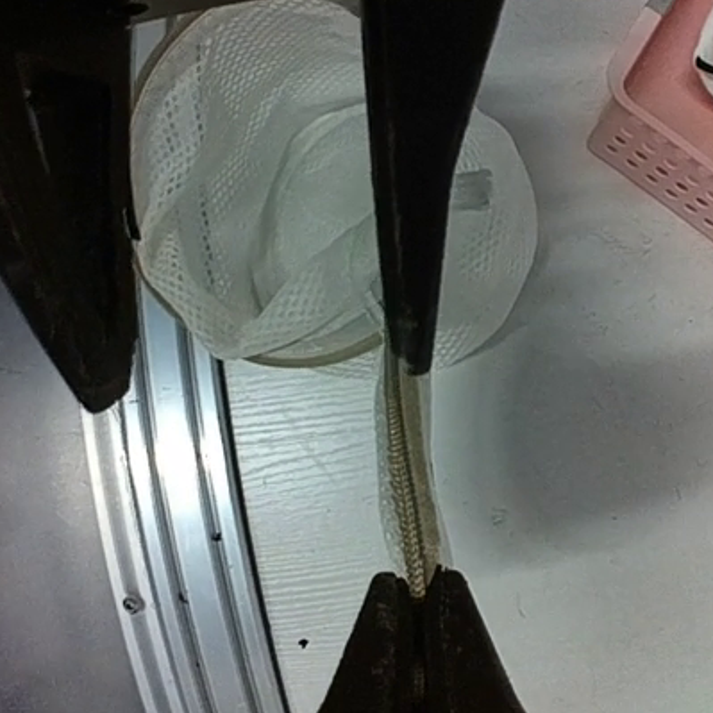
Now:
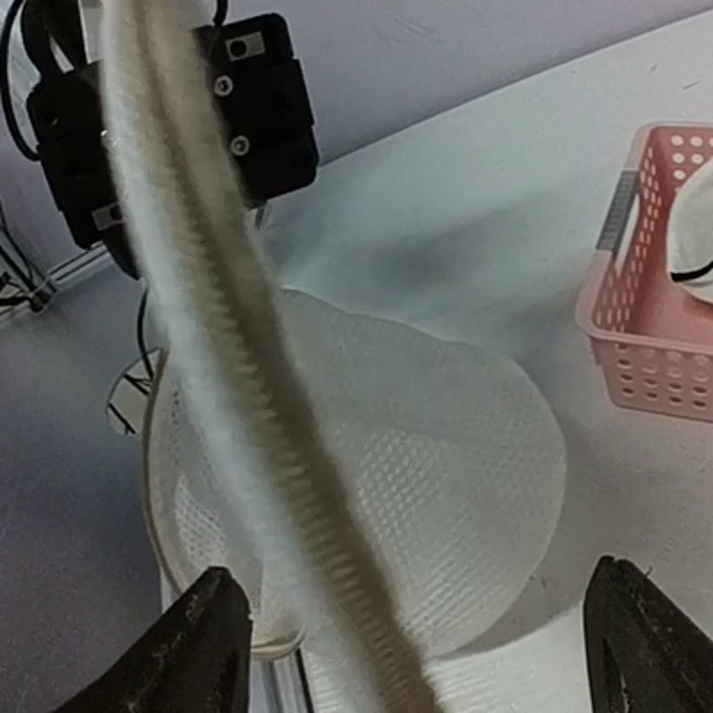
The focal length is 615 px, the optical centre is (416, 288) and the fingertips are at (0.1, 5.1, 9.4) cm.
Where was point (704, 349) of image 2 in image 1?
[710, 164]
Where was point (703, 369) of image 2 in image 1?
[699, 177]
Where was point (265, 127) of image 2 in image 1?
out of view
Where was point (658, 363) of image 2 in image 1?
[661, 150]
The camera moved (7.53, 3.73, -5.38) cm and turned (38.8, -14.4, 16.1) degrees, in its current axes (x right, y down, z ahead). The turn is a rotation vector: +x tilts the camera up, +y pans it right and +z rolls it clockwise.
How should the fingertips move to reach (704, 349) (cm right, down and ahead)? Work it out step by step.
Match in image 1: (710, 164)
Lens distortion: large, but it mostly cancels out here
Without the rotation = (710, 164) rotated by (-38.8, 14.4, -16.1) degrees = (964, 490)
Parallax in x = 964 - 704 = 260 px
Pixels from centre = 964 - 416 = 548 px
Depth = (focal length · move right - pixels from centre · move ahead) / parallax = (615 · 7.53 - 548 · (-5.38)) / 260 = (4630.95 - (-2948.24)) / 260 = 7579.19 / 260 = 29.2 cm
Right of the camera ≈ 14.8 cm
Down from the camera ≈ 3.1 cm
From the fingertips = (right, down, depth) - fingertips = (14.8, 3.1, 29.2) - (0.1, 5.1, 9.4) = (14.7, -2.0, 19.8) cm
Between the fingers? no
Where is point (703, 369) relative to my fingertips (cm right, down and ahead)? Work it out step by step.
Match in image 1: (699, 177)
Lens distortion: large, but it mostly cancels out here
Without the rotation = (699, 177) rotated by (-38.8, 14.4, -16.1) degrees = (962, 509)
Parallax in x = 962 - 703 = 259 px
Pixels from centre = 962 - 416 = 546 px
Depth = (focal length · move right - pixels from centre · move ahead) / parallax = (615 · 7.53 - 546 · (-5.38)) / 259 = (4630.95 - (-2937.48)) / 259 = 7568.43 / 259 = 29.2 cm
Right of the camera ≈ 14.8 cm
Down from the camera ≈ 4.2 cm
From the fingertips = (right, down, depth) - fingertips = (14.8, 4.2, 29.2) - (0.1, 5.1, 9.4) = (14.7, -0.9, 19.8) cm
Between the fingers? no
